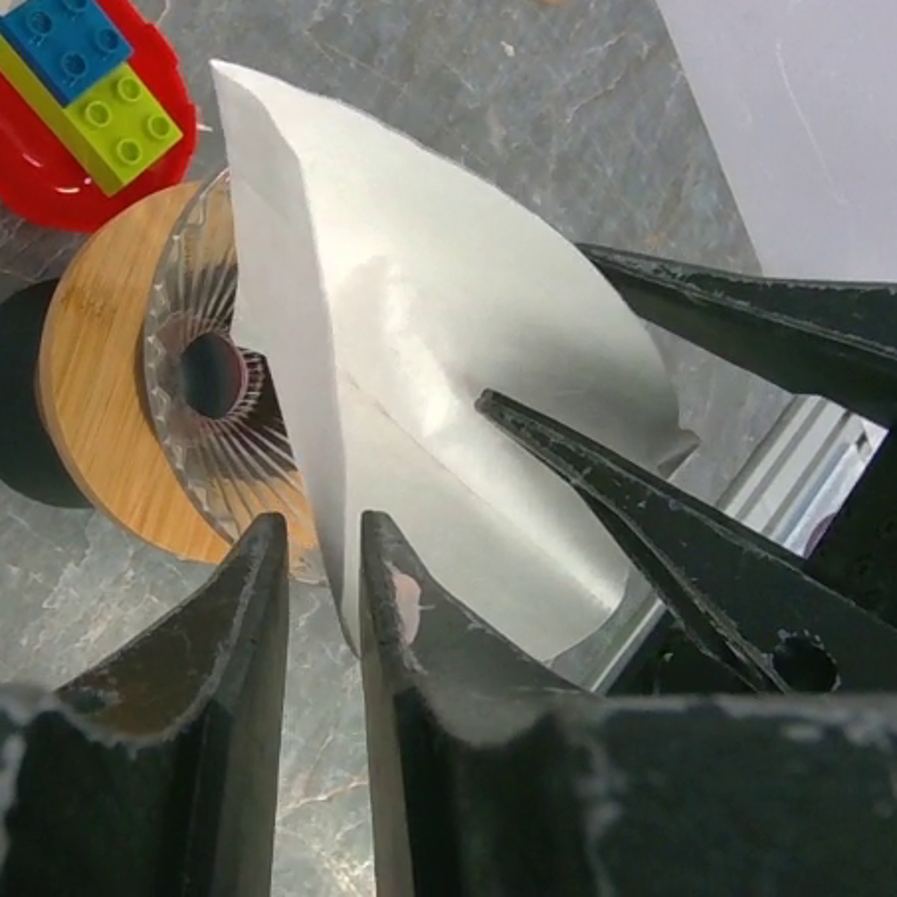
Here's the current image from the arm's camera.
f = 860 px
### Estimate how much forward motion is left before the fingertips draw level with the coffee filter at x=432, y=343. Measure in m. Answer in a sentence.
Measured along the approach axis, the fingertips are short of the coffee filter at x=432, y=343 by 0.032 metres.

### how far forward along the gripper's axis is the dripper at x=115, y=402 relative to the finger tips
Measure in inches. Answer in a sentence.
Along the gripper's pointing direction, the dripper at x=115, y=402 lies ahead of the fingertips by 2.1 inches.

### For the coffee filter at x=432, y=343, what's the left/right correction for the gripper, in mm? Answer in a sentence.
The lateral shift required before the jaws line up with the coffee filter at x=432, y=343 is 21 millimetres to the right.

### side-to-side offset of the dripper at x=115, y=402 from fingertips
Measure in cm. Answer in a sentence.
The side offset from the fingertips to the dripper at x=115, y=402 works out to 4.9 centimetres to the left.

